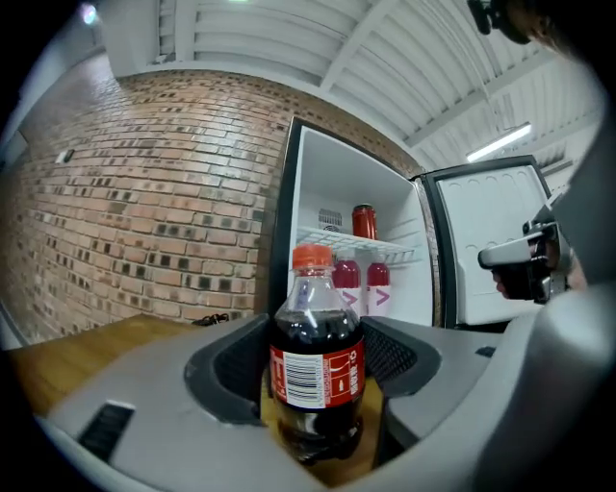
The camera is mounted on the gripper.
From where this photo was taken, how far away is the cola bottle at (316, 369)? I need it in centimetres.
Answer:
approximately 7.8cm
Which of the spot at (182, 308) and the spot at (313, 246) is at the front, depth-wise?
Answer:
the spot at (313, 246)
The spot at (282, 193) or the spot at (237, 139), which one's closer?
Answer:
the spot at (282, 193)
